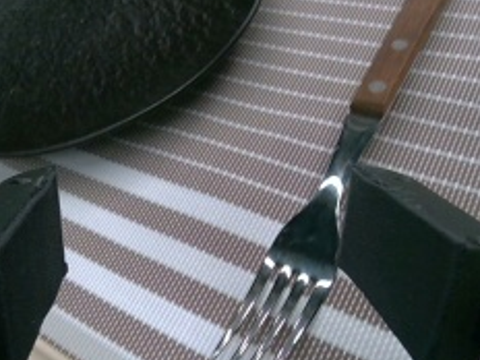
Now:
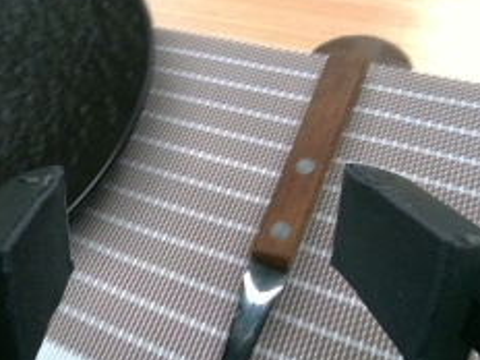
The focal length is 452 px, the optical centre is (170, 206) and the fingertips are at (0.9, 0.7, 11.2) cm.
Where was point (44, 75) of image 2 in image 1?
out of view
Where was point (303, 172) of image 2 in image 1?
[397, 49]
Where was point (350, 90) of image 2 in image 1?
out of view
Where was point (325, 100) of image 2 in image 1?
[418, 0]
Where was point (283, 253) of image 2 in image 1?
[379, 101]
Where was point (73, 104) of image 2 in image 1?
[195, 13]
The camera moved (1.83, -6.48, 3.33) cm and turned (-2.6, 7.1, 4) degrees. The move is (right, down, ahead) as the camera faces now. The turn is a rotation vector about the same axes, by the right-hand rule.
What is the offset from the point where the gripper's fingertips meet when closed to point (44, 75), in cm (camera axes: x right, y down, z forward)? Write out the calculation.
Match in image 1: out of view, so can't triangulate
Depth ~ 20.5 cm
Right of the camera = (x - centre x) * depth / focal length = (44 - 170) * 20.5 / 452 = -5.7 cm
Down from the camera = (y - centre y) * depth / focal length = (75 - 206) * 20.5 / 452 = -5.9 cm
Offset = (right, down, depth) - fingertips = (-5.7, -5.9, 20.5) - (0.9, 0.7, 11.2) = (-6.6, -6.6, 9.3) cm
Between the fingers? no
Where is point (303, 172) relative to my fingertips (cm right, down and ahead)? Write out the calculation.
Match in image 1: (397, 49)
Lens distortion: small
Corrected for the turn = (397, 49) rotated by (2.6, -7.1, -4) degrees = (322, 21)
Disparity in y = 21 - 172 = -151 px
Pixels from centre = 21 - 206 = -185 px
Depth = (focal length * move down - pixels from centre * move ahead) / disparity = (452 * (-6.48) - (-185) * 3.33) / (-151) = (-2928.96 - (-616.05)) / (-151) = -2312.91 / (-151) = 15.3 cm
Right of the camera = (x - centre x) * depth / focal length = (303 - 170) * 15.3 / 452 = 4.5 cm
Down from the camera = (y - centre y) * depth / focal length = (172 - 206) * 15.3 / 452 = -1.2 cm
Offset = (right, down, depth) - fingertips = (4.5, -1.2, 15.3) - (0.9, 0.7, 11.2) = (3.6, -1.9, 4.1) cm
Between the fingers? no
